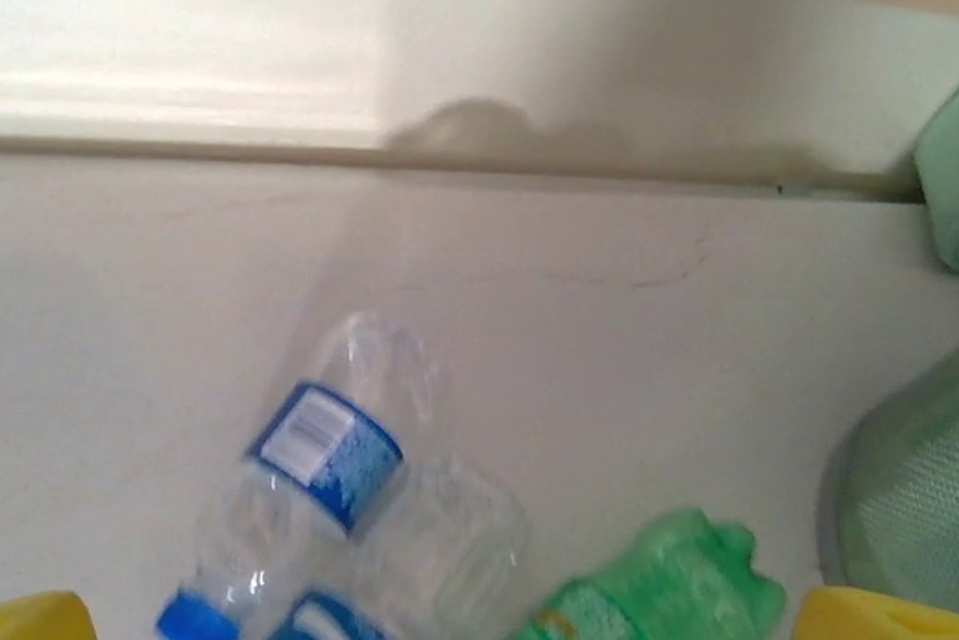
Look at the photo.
(1) which way do i move the gripper sideways to line up with the blue-capped bottle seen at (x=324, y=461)?
Solution: left
(2) Suppose the gripper extends 10 inches forward. Do the fingertips end up short of the point level with the blue-capped bottle?
Solution: no
